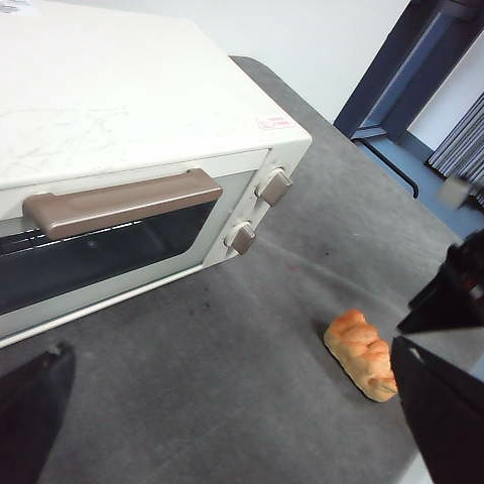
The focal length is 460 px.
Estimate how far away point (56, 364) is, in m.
0.112
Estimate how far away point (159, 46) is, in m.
0.427
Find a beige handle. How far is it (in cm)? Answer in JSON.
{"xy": [121, 202], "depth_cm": 27.8}
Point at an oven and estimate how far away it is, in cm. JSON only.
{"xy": [87, 132], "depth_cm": 29.0}
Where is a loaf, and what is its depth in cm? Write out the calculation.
Location: (363, 353)
Edges: (345, 373), (385, 340)
Size in pixels = √((385 - 345)² + (373 - 340)²) = 52 px
True size ≈ 5.9 cm
Depth = focal length · true size / size in pixels = 460 · 5.9 / 52 = 52.2 cm
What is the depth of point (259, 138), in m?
0.385
